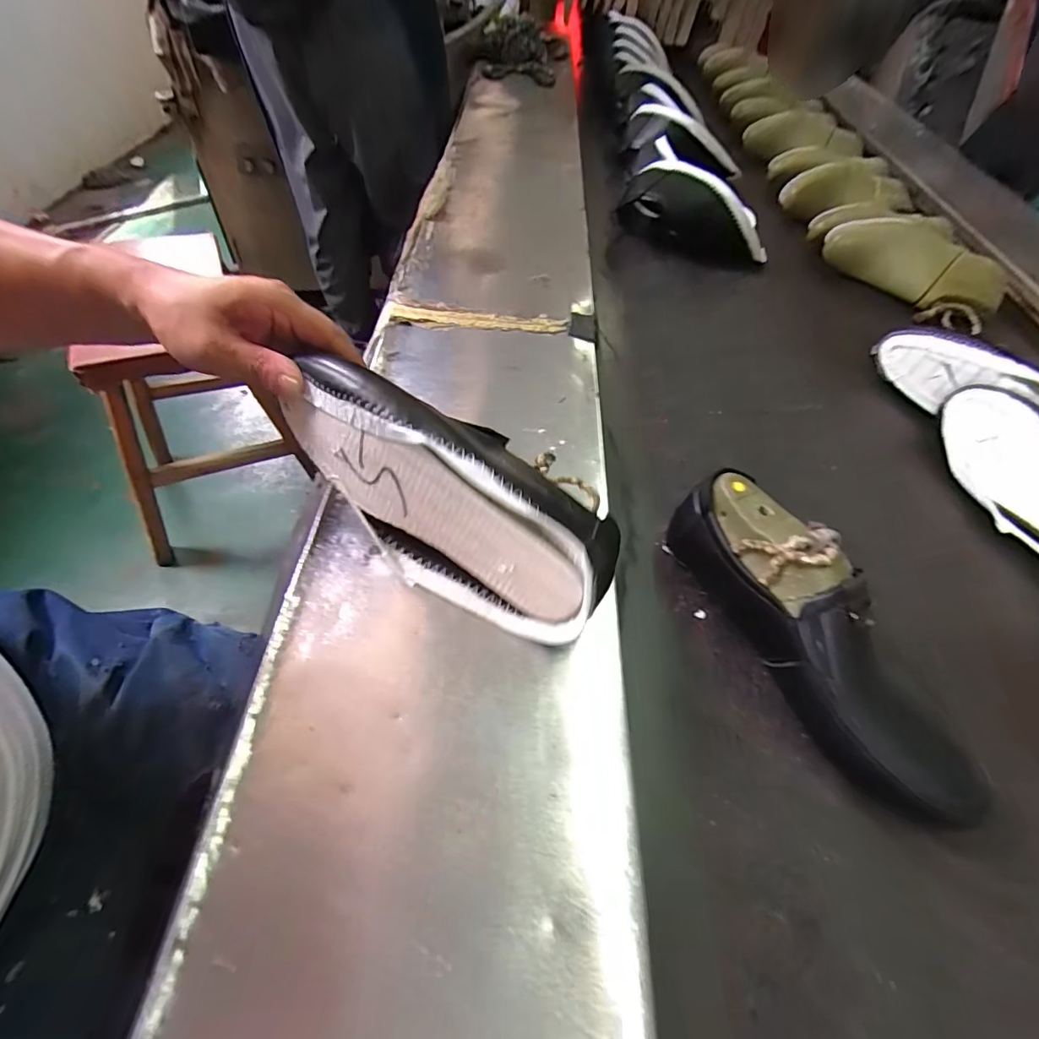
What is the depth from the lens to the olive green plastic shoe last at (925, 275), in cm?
68.9
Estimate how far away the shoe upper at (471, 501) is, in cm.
31.7
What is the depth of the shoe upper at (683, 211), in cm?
71.9
